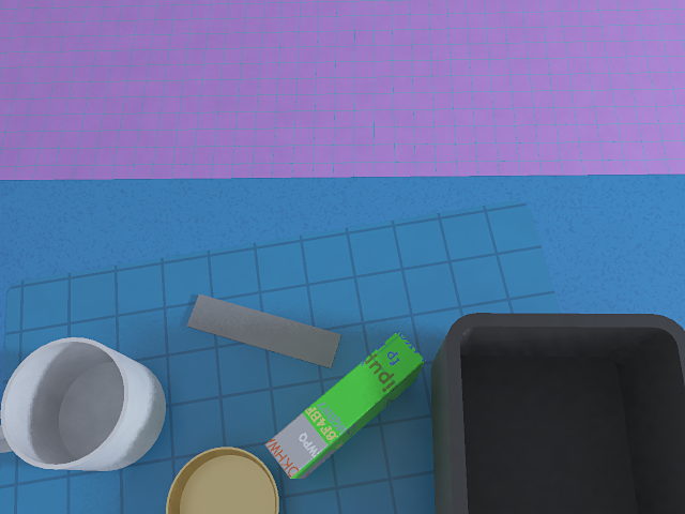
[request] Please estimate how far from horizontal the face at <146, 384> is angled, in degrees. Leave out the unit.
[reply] 90
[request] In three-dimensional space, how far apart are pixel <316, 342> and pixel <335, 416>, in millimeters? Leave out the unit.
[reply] 110
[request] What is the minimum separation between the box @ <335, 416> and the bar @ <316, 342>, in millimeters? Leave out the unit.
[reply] 25
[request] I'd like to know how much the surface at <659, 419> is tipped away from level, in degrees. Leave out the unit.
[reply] 90
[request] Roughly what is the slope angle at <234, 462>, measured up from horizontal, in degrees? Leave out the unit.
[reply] 1
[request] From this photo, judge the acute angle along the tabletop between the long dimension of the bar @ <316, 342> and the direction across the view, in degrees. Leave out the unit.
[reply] 17
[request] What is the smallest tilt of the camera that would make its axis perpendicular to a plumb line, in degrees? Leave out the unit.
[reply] 70
